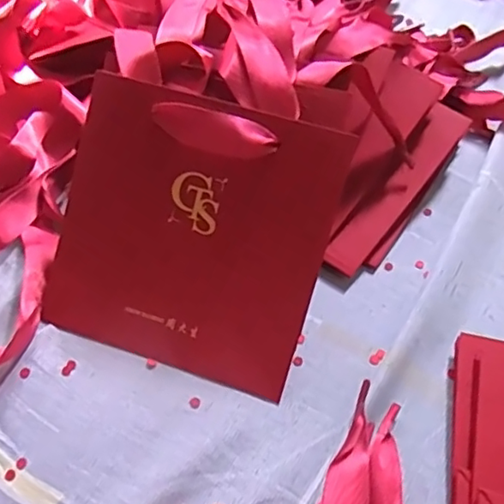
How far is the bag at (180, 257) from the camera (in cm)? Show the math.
Endpoints: (234, 103), (157, 362)
Real size ≈ 14.1 cm
Size in the image = √((234 − 157)² + (362 − 103)²) = 270 px
Focal length ≈ 590 px
Distance from the camera = focal length × real size ÷ size in the image = 590 × 14.1 ÷ 270 = 30.8 cm
